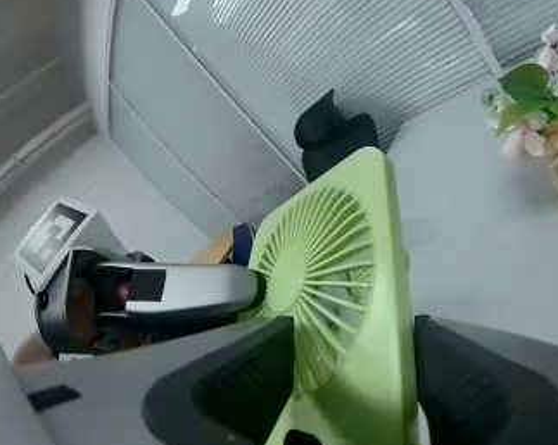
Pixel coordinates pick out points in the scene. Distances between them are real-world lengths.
Now find how far point (x=256, y=145) is from point (x=151, y=219).
Answer:
Around 6.7 ft.
distance from point (x=291, y=166) to point (x=360, y=268)?
Answer:
Around 4.5 ft.
does point (x=142, y=43) sit further than 10 ft away from the lens
Answer:
No.
What's the depth to point (x=151, y=219)?
Answer:
Around 9.7 ft.
Range to point (x=114, y=83)?
Answer:
Around 6.3 ft.
Tell me the distance from the viewpoint to point (x=360, y=268).
Answer:
Around 0.4 ft.
